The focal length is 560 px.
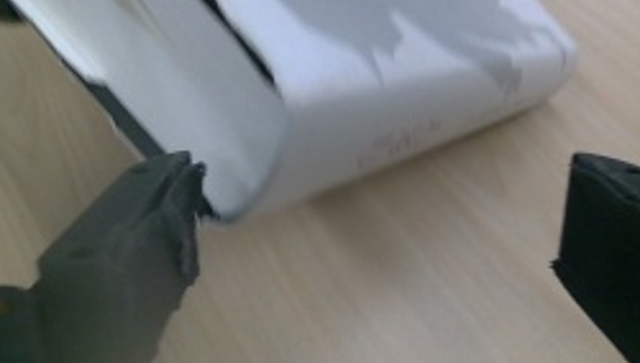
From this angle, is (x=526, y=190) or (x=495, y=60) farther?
(x=526, y=190)

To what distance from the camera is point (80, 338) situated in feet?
0.229

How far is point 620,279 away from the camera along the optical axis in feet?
0.273

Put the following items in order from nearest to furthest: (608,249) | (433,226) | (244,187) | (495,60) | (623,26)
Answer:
(608,249)
(244,187)
(495,60)
(433,226)
(623,26)

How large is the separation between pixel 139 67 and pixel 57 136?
0.126 meters

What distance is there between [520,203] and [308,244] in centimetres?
9.6

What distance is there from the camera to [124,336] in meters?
0.070

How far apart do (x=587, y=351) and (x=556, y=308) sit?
1.9 cm

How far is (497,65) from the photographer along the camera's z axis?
213 millimetres

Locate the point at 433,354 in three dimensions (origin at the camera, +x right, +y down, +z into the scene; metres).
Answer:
(0.043, 0.065, 0.211)

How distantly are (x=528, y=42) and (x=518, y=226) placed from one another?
0.079 meters

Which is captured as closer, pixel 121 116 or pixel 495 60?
pixel 121 116

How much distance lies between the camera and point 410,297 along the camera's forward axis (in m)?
0.222

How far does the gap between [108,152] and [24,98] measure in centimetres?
5.5

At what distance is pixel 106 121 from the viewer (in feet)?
0.866

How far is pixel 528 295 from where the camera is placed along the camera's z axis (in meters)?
0.224

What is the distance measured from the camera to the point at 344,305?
0.722 feet

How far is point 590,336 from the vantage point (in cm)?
21.6

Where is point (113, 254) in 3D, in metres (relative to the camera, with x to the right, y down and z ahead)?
(-0.025, 0.009, 0.068)

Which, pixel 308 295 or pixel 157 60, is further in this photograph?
pixel 308 295

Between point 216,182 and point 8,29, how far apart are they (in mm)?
213

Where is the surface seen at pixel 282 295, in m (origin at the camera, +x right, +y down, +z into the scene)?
(-0.014, 0.044, 0.221)

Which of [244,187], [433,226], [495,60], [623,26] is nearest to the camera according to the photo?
[244,187]
